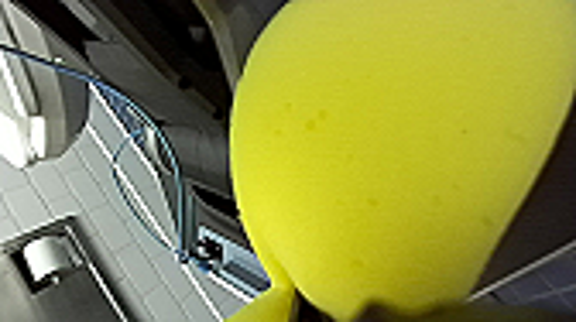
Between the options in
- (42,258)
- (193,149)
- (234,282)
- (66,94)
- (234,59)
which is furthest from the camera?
(42,258)

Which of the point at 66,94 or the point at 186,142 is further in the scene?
the point at 66,94

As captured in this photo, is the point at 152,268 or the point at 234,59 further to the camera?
the point at 152,268

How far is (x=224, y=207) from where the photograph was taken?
39.3cm

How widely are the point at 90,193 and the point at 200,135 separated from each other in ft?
3.335

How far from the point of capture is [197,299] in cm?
102.5

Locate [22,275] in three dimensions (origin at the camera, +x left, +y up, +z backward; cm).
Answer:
(75.4, -32.9, -87.0)

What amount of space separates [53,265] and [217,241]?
2.539 ft

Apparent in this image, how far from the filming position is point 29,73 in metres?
0.443

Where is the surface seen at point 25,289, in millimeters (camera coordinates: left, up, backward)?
(732, -363, -855)

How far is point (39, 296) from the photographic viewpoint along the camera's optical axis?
85.8cm

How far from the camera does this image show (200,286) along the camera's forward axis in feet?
3.454

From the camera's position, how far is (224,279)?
399mm

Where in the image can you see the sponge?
(396, 155)

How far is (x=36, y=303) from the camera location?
84.8cm

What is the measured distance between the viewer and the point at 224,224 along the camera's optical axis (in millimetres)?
415

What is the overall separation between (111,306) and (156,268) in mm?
163

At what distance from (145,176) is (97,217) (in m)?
0.223
